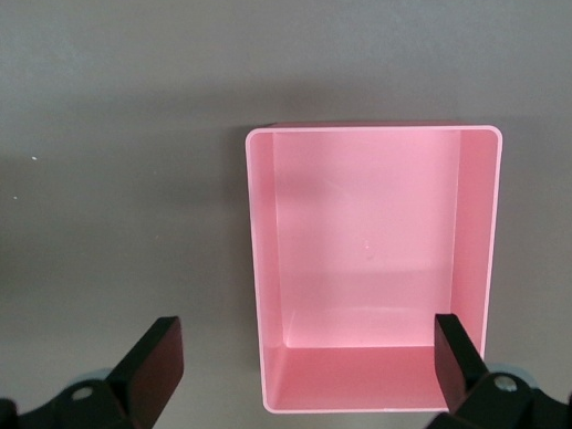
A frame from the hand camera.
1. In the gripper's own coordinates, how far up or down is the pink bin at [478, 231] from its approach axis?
down: 4.4 cm
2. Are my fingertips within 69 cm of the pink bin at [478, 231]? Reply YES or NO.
YES
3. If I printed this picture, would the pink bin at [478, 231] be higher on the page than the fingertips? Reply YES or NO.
YES
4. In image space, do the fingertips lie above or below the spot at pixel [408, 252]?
below
